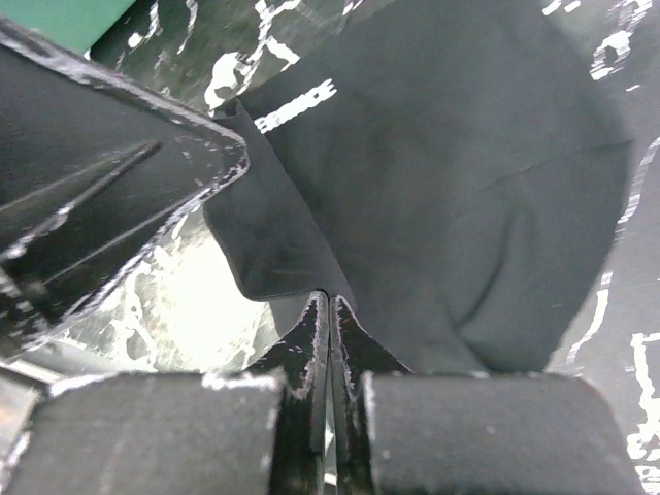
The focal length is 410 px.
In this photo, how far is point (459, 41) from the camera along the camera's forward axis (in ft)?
0.671

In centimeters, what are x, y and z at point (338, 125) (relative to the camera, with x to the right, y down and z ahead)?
(0.3, -6.9, 22.0)

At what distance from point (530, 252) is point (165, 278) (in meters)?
0.214

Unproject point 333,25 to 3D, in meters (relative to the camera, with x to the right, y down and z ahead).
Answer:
(0.000, -0.120, 0.211)

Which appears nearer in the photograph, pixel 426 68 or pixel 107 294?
pixel 107 294

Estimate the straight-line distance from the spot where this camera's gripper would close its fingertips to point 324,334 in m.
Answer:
0.045

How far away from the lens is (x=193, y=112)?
11.0 cm

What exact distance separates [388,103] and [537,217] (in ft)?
0.328

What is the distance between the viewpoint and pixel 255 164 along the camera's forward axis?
0.716 feet

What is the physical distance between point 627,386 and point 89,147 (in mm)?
275

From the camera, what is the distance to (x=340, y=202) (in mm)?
227

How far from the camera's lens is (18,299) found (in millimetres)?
78

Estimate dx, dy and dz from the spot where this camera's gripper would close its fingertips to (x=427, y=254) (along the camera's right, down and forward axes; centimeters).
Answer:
(5.4, -1.8, 7.6)

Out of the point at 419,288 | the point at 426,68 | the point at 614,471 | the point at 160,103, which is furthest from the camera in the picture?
the point at 419,288

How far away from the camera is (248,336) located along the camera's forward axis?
0.250 metres

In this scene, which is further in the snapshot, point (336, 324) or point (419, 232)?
point (419, 232)

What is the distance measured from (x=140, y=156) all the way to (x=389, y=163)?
5.69 inches

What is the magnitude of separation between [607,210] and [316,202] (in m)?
0.155

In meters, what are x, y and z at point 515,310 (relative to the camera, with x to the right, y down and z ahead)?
(0.101, 0.033, 0.224)

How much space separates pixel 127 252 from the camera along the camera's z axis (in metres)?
0.106

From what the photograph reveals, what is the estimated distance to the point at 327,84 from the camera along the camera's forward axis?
8.55 inches

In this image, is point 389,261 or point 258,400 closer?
point 258,400

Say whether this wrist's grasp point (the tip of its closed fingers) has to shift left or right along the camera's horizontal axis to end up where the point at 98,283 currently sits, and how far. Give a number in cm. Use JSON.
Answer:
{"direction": "left", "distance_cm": 5.6}

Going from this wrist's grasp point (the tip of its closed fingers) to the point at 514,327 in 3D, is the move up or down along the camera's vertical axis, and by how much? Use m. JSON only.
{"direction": "down", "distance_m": 0.023}

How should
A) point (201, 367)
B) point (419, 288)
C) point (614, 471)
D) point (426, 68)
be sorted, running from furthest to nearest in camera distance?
1. point (201, 367)
2. point (419, 288)
3. point (426, 68)
4. point (614, 471)

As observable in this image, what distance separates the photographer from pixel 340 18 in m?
0.210

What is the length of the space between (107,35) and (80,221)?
0.190m
